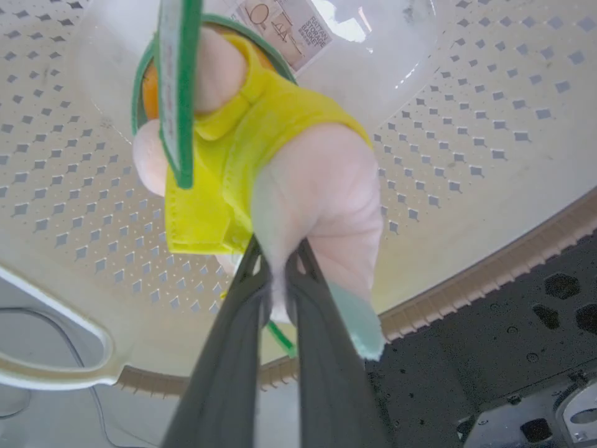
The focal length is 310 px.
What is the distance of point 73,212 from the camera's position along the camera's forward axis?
0.177m

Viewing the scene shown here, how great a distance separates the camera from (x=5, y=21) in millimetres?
142

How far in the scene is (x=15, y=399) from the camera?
45.7 centimetres

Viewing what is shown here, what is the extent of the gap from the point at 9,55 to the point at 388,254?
0.240 m

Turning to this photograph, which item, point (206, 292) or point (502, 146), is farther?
point (206, 292)

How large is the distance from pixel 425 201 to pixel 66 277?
0.684ft

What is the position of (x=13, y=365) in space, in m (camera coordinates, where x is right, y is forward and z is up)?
(-0.117, 0.117, -0.058)

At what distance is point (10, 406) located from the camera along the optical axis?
0.459 meters

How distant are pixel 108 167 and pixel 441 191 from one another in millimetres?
222

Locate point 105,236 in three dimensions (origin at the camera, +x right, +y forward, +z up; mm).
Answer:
(-124, 189, -8)

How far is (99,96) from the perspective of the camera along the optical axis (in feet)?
0.696

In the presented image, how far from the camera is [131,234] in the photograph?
0.674 ft

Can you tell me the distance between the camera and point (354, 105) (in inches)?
9.65

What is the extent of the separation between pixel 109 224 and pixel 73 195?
2.7 centimetres

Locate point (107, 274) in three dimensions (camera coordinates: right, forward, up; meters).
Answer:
(-0.118, 0.181, -0.031)

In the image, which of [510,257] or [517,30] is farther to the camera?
[517,30]

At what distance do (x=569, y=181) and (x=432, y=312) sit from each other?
8.2 centimetres

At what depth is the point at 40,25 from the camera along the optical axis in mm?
165

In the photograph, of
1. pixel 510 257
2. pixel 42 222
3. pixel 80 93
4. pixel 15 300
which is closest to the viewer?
pixel 510 257

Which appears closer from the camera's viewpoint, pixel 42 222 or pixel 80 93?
pixel 42 222

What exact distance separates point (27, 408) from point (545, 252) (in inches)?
27.57

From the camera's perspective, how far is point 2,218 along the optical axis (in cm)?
14.3

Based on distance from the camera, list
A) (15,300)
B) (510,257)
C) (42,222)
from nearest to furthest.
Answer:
(510,257) → (42,222) → (15,300)
